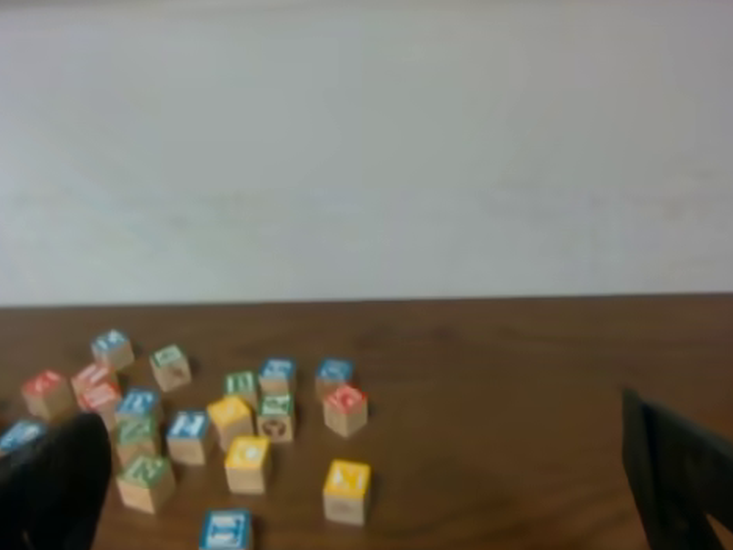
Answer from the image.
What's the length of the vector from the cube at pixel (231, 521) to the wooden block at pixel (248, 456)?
5.7 centimetres
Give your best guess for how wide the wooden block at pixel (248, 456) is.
3.5 centimetres
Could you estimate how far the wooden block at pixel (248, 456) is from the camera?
40.4 centimetres
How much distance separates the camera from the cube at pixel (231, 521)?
35.2 centimetres
